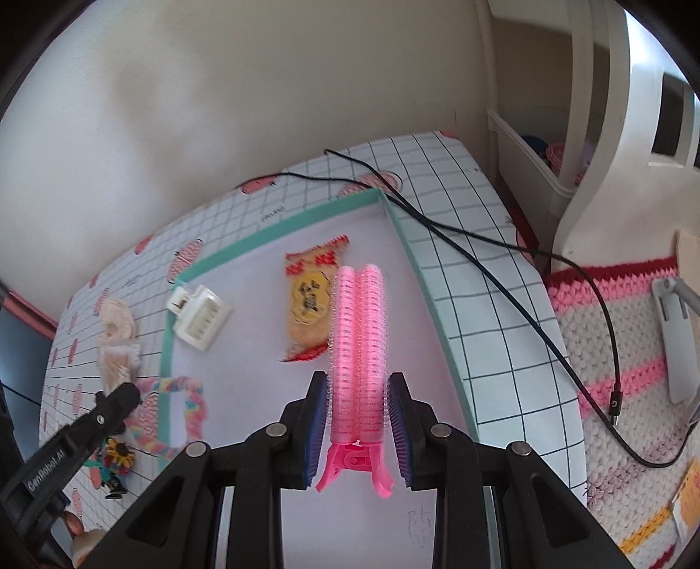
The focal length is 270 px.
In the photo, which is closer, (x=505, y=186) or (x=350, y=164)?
(x=350, y=164)

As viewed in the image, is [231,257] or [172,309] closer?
[172,309]

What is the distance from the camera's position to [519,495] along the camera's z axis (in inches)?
1.82

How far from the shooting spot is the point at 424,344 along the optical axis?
16.9cm

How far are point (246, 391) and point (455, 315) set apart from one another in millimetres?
164

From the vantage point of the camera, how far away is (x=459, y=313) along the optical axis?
17.5 centimetres

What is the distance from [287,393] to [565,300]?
0.21 m

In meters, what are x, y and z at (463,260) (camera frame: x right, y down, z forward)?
(0.082, -0.037, 0.192)

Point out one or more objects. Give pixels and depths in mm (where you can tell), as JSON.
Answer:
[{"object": "black cable", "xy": [485, 272]}, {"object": "pink roller clip", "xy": [358, 342], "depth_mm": 116}]

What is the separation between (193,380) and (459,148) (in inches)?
14.78

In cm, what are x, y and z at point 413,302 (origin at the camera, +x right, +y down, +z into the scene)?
(4.0, -0.4, 18.5)

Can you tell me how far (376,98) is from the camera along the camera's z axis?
0.30 metres

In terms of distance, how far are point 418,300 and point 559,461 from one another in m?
0.15

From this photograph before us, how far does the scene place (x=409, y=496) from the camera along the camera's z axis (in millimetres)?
128

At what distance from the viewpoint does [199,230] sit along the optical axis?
0.33m

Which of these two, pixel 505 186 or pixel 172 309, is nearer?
pixel 172 309

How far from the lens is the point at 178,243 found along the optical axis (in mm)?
340

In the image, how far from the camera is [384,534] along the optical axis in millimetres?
120
